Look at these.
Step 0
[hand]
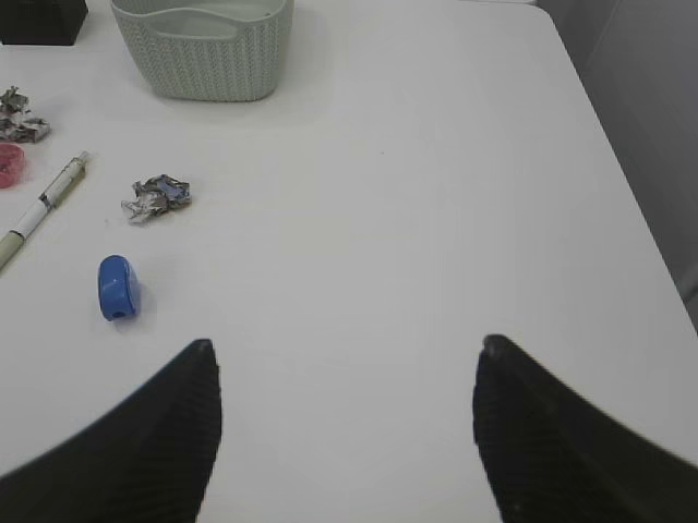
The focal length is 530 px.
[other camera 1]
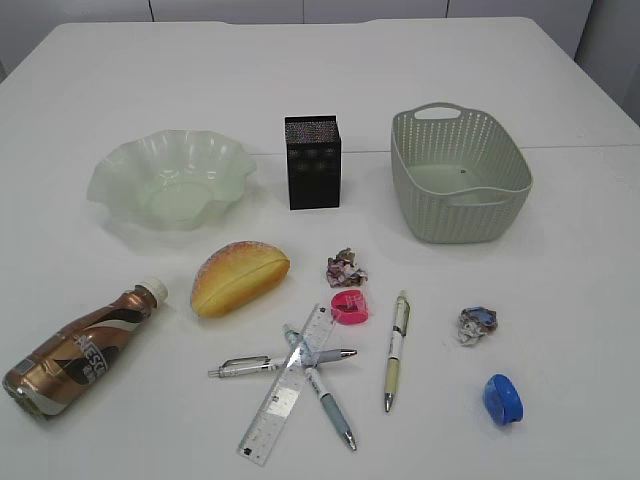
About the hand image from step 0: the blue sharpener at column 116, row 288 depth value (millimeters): 348
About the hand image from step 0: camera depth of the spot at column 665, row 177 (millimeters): 720
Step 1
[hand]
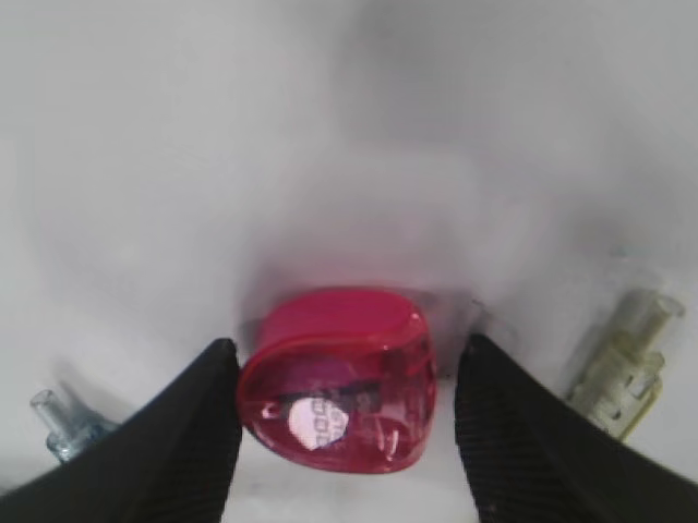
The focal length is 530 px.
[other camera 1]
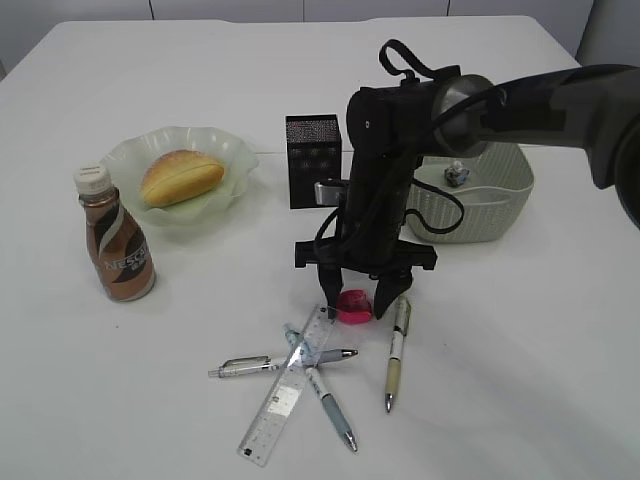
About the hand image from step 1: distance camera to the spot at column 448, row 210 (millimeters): 105
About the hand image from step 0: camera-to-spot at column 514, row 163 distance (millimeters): 494
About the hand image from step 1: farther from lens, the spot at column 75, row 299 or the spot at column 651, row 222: spot at column 75, row 299
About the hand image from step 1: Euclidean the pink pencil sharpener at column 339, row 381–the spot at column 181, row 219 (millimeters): 47
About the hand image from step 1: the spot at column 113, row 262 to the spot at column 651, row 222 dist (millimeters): 112
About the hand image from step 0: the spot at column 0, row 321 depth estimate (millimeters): 363
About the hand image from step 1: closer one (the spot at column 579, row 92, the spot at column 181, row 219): spot at column 579, row 92
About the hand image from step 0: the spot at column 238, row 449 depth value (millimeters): 321
